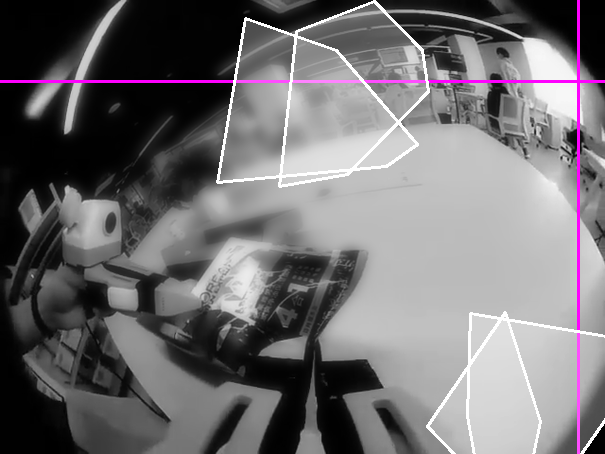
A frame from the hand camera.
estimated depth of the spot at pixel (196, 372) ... 243 mm
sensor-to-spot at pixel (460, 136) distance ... 522 mm
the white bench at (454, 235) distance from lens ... 260 mm
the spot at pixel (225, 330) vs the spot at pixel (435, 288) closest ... the spot at pixel (225, 330)
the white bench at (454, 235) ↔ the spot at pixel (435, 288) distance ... 106 mm
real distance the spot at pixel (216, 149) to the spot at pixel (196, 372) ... 664 mm
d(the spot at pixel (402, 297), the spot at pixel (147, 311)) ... 284 mm
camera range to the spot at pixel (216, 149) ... 590 mm
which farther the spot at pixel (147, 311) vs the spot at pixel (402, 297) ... the spot at pixel (402, 297)
